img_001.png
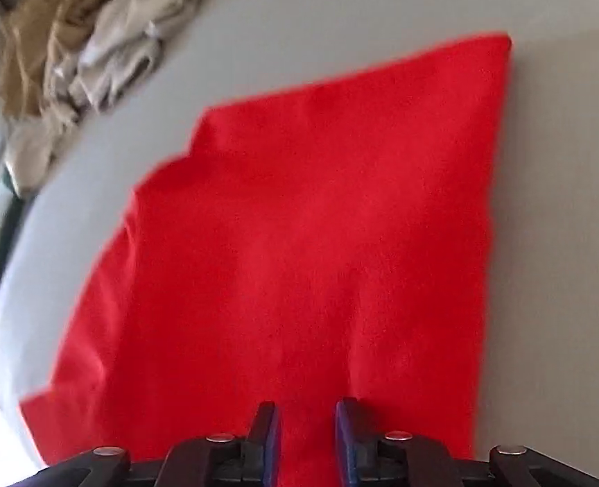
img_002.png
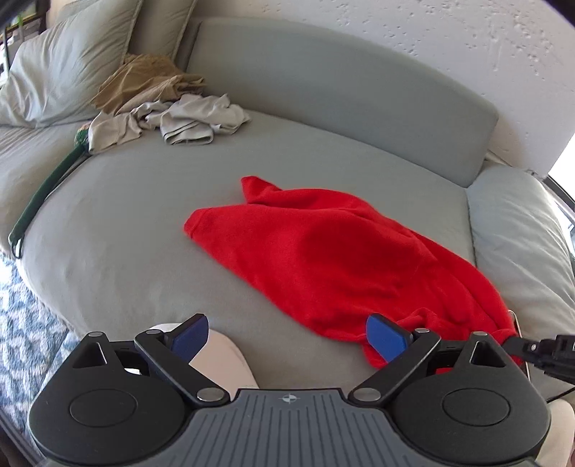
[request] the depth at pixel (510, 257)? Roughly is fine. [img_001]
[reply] 181 mm
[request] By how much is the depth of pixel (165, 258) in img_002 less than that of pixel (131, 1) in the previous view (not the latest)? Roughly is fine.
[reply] 214 mm
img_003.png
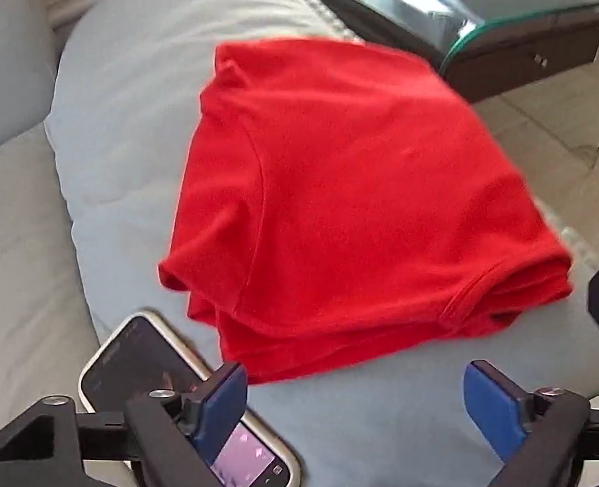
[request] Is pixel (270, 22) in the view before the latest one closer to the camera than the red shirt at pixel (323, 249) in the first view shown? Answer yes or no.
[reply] no
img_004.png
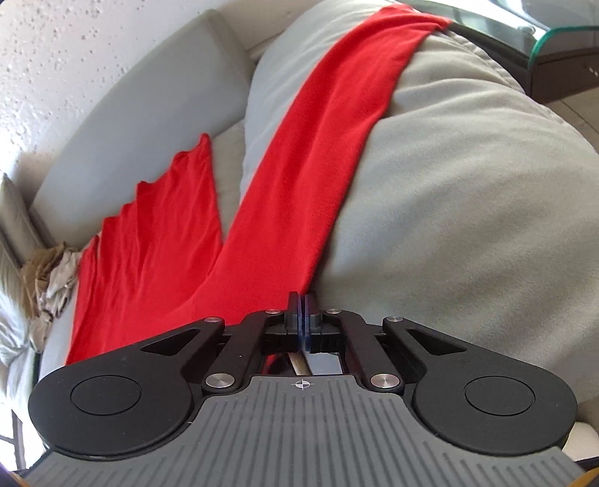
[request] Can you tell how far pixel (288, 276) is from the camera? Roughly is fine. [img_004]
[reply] 175 mm
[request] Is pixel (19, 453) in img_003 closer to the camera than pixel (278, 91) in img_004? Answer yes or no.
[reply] yes
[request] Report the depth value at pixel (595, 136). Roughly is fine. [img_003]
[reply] 974 mm
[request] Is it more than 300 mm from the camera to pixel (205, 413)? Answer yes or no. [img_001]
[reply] no
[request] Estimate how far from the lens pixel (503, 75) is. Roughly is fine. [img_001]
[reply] 196 mm
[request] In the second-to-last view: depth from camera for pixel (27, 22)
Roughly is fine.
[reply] 496 mm
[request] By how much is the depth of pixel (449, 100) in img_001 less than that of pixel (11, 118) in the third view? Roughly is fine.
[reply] 281 mm
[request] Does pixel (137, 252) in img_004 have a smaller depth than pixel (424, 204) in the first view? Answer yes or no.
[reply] no
